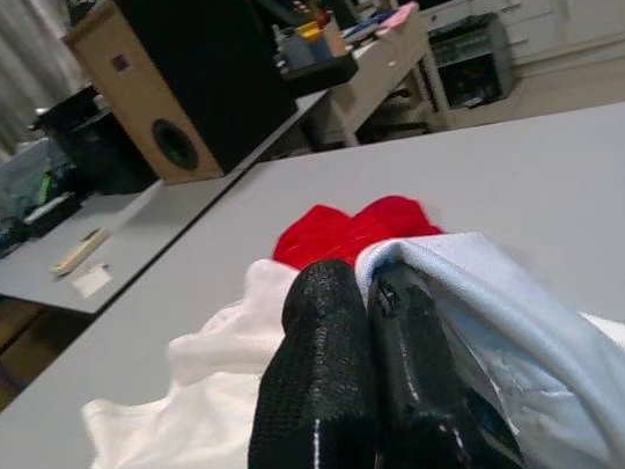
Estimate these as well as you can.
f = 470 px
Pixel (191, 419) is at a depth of three hundred twenty millimetres.
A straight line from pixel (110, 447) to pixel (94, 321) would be three hundred sixty-two millimetres long.
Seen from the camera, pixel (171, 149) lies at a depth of nine hundred four millimetres.
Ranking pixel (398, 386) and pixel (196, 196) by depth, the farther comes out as pixel (196, 196).
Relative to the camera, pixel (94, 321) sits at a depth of six hundred eighty-four millimetres.
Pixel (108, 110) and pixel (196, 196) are three hundred eleven millimetres apart.
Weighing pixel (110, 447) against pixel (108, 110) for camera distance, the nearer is pixel (110, 447).
